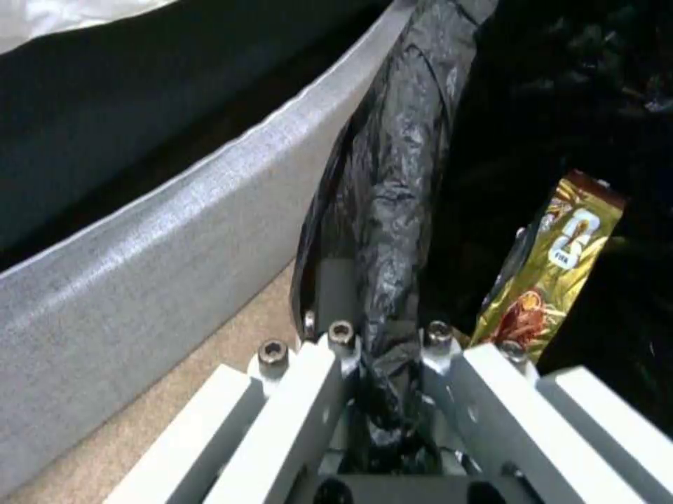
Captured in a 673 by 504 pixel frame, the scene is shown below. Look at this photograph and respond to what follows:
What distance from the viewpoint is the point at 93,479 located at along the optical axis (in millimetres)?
387

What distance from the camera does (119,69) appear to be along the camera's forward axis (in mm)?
285

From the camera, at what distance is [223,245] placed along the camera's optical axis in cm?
41.3

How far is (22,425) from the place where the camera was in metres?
0.334

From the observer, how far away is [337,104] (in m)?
0.492

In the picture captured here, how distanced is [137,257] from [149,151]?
7.9cm

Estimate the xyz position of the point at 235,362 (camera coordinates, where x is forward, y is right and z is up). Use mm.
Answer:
(470, -137, -115)

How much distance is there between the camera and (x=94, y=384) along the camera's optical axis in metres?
0.371

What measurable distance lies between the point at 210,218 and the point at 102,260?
0.348 ft

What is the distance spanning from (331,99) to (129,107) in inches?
10.44

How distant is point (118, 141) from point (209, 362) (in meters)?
0.247

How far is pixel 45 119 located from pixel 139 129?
0.231ft

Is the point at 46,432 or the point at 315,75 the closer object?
the point at 46,432

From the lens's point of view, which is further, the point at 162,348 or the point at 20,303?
the point at 162,348

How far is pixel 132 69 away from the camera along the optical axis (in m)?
0.293

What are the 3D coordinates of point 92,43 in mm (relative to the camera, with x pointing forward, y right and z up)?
(260, -186, 120)

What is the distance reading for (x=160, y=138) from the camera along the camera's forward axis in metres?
0.338

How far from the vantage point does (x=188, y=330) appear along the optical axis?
0.438m

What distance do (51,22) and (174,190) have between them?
0.151 metres

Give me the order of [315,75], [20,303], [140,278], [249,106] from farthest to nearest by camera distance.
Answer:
[315,75] > [249,106] > [140,278] > [20,303]

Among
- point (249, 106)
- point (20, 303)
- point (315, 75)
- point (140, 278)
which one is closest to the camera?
point (20, 303)

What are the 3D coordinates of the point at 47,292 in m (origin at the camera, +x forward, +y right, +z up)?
(0.297, -0.252, -0.027)
